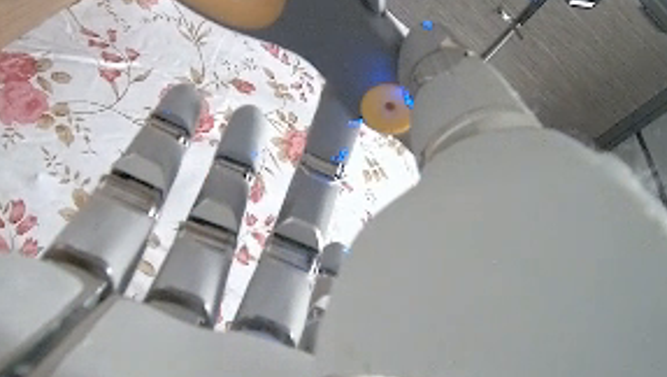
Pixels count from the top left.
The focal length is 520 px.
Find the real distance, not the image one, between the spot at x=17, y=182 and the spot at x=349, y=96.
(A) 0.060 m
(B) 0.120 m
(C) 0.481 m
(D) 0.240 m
(C)
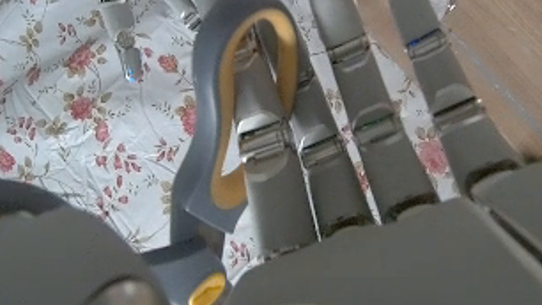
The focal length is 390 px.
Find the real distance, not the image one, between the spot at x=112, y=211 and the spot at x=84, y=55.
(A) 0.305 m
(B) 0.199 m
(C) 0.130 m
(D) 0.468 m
(A)
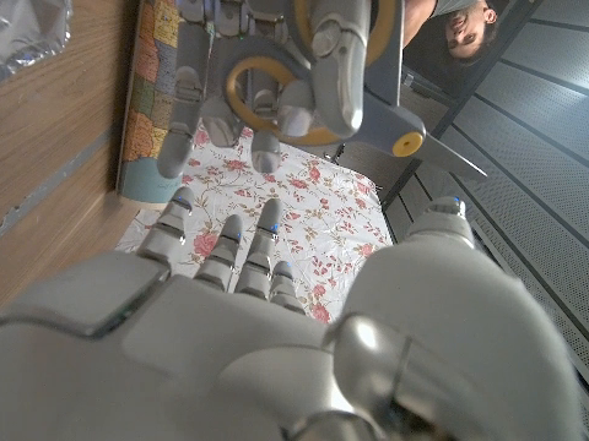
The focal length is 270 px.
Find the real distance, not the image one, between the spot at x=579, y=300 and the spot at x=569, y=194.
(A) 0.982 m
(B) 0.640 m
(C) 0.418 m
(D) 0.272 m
(C)
